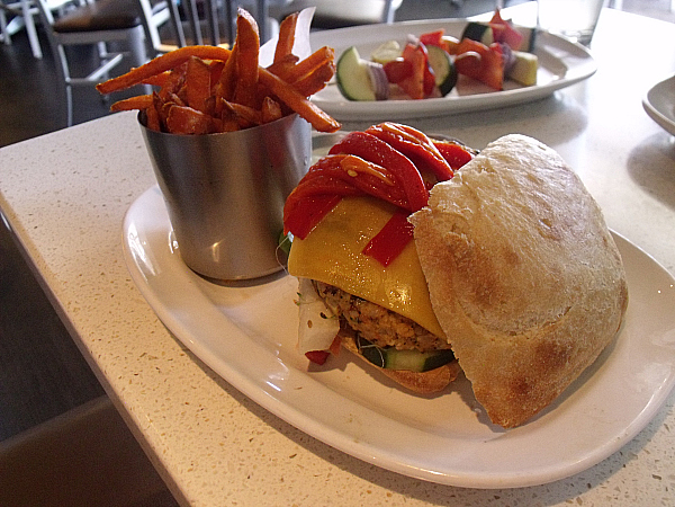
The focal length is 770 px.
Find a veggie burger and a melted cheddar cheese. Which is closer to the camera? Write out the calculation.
Veggie burger: pixel (456, 265), depth: about 30.6 cm
Melted cheddar cheese: pixel (360, 268), depth: about 33.8 cm
Compare the depths: 30.6 < 33.8
Closer to the camera: veggie burger
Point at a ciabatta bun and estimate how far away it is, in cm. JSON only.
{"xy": [520, 275], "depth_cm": 30.3}
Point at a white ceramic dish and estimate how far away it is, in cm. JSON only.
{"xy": [466, 92], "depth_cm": 61.4}
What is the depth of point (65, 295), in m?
0.395
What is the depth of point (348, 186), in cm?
35.3
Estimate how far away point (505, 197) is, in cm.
31.9
